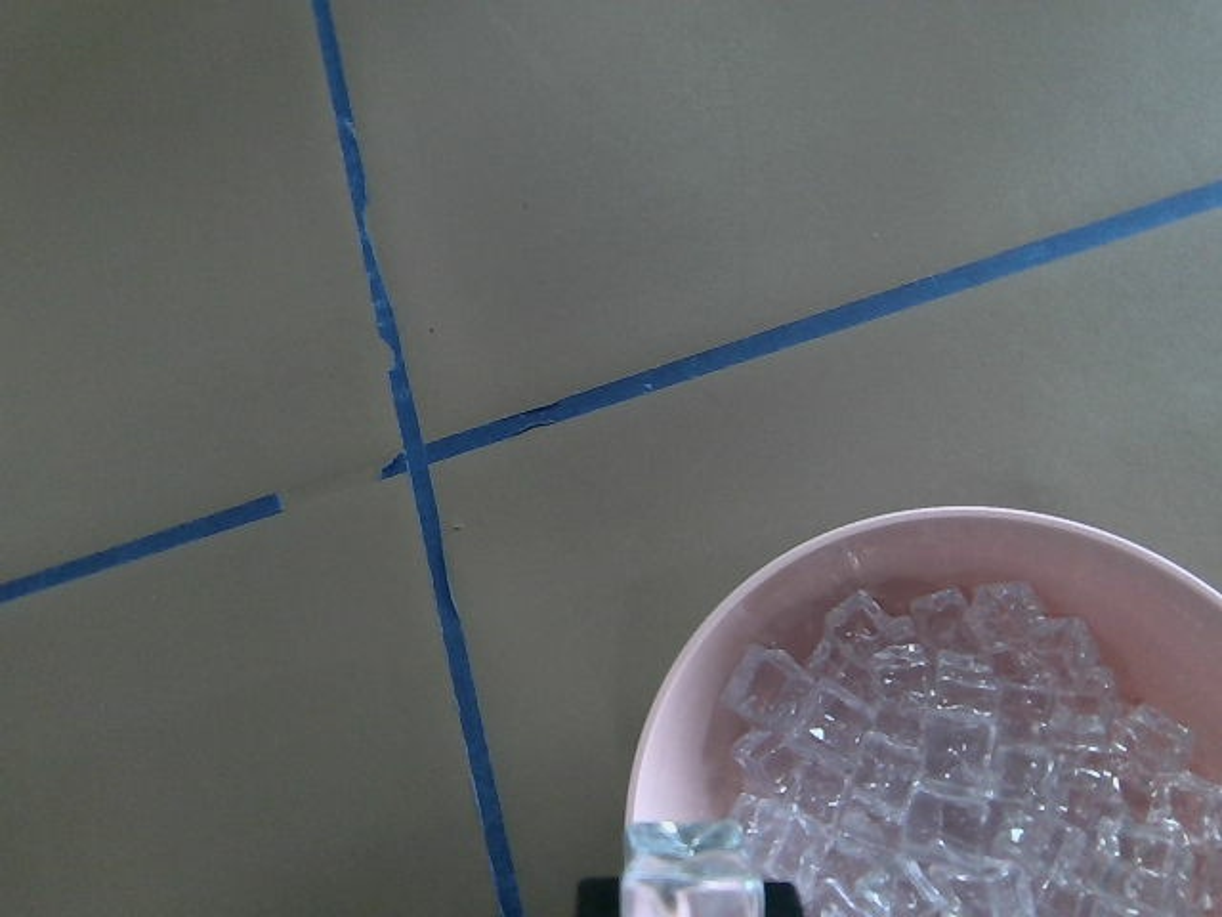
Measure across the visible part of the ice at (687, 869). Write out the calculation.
True span ~ 1.9 cm
Edges: (625, 869), (749, 869)
Apparent span = 749 - 625 = 124 px
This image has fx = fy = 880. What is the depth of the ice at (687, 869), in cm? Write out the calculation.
Distance = focal length * true span / apparent span = 880 * 1.9 / 124 = 13.5 cm
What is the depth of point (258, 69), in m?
0.47
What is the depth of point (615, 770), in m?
0.37
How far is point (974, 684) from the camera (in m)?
0.30
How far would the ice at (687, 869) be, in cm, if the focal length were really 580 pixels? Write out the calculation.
Distance = focal length * true span / apparent span = 580 * 1.9 / 124 = 8.9 cm
